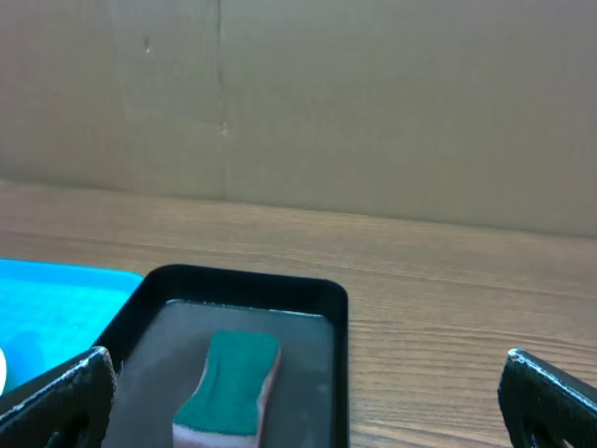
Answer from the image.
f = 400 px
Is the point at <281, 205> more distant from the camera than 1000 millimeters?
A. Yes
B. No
B
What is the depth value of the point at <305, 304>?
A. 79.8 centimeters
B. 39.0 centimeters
B
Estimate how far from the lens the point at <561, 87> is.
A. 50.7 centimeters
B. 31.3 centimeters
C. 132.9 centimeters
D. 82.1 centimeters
A
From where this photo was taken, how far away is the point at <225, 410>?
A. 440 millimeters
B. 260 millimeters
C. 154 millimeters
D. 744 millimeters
B
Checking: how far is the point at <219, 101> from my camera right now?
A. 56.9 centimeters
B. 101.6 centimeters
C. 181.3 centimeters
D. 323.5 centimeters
A
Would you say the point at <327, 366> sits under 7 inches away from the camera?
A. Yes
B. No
B
